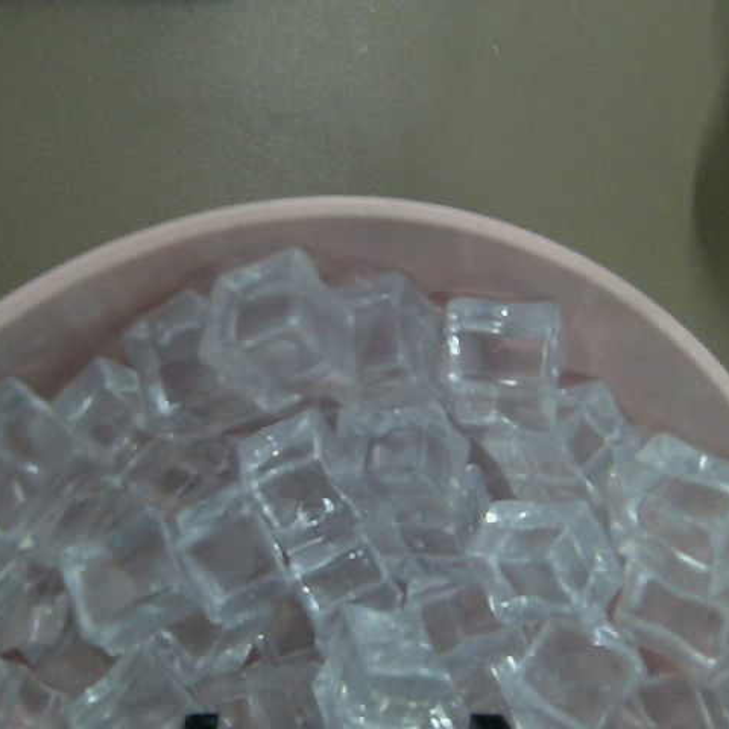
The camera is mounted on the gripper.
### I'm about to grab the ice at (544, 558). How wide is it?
31 mm

